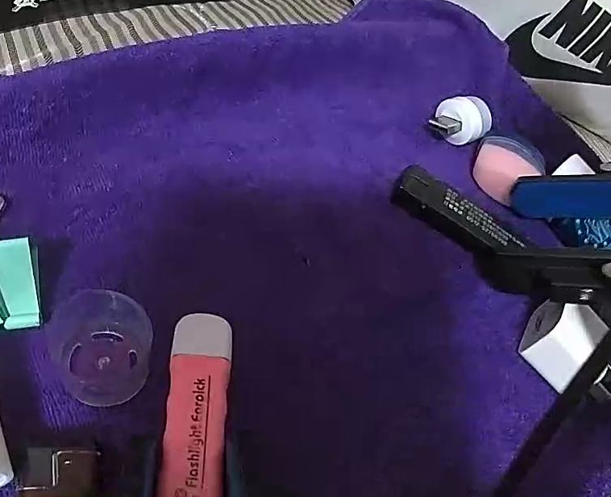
sensor-to-spot at pixel 457,356 distance (cm):
16.6
closest between the purple towel at pixel 237,181 and the spot at pixel 184,488:
spot at pixel 184,488
measured depth of the red Flashlight tube at pixel 191,465 (cm):
10.5
the brown lighter at pixel 58,471 distance from viewpoint (cm):
9.7
